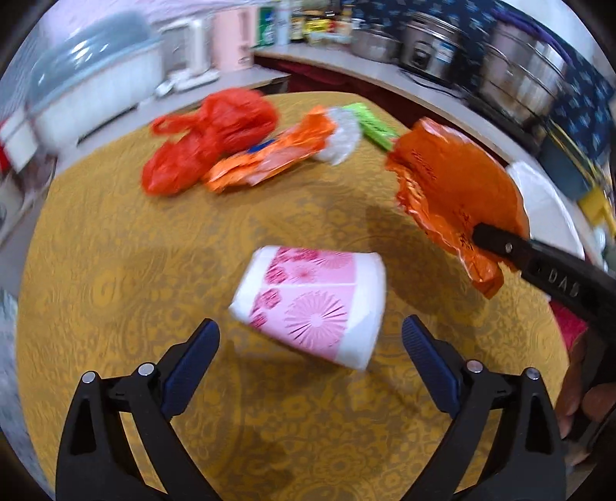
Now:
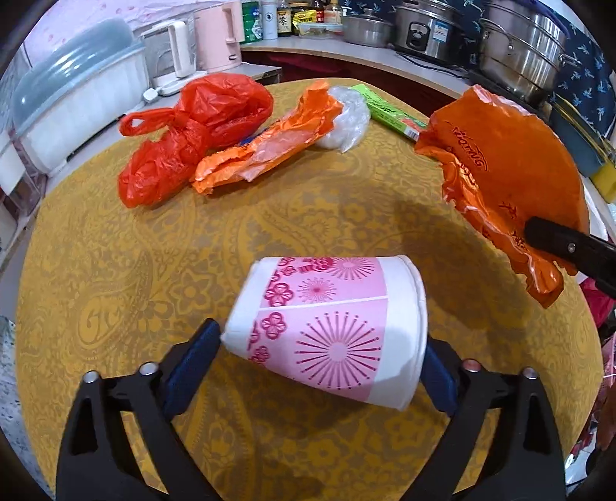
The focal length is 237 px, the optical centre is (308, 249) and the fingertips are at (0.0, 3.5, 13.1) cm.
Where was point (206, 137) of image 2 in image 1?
[220, 142]
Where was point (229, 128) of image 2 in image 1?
[240, 137]
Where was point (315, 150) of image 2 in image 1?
[311, 162]
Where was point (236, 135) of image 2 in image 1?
[246, 143]
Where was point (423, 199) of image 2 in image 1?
[398, 210]
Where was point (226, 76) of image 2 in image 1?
[241, 93]
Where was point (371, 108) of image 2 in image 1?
[364, 127]
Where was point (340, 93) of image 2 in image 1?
[336, 113]
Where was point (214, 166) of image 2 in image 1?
[227, 169]
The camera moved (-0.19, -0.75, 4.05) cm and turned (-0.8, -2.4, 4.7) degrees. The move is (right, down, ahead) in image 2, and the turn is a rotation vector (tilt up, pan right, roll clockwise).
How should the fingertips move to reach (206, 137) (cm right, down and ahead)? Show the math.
In image 1: (220, 142)
Lens distortion: too large to triangulate
Depth: about 16.6 cm
Right of the camera: about -8.4 cm
Down from the camera: about -9.3 cm
From the fingertips = (right, down, depth) - fingertips = (-8.4, -9.3, 16.6) - (0.0, 3.5, 13.1) = (-8.4, -12.8, 3.5) cm
Between the fingers? no
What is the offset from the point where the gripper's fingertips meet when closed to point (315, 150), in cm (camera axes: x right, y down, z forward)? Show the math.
In image 1: (311, 162)
Lens distortion: small
With the camera's turn undone = (311, 162) rotated by (0.8, 2.4, -4.7) degrees = (314, 158)
Parallax in y = 158 - 150 = 8 px, too small to triangulate
Depth: about 21.7 cm
Right of the camera: about 0.7 cm
Down from the camera: about -9.7 cm
From the fingertips = (right, down, depth) - fingertips = (0.7, -9.7, 21.7) - (0.0, 3.5, 13.1) = (0.7, -13.2, 8.6) cm
Between the fingers? no
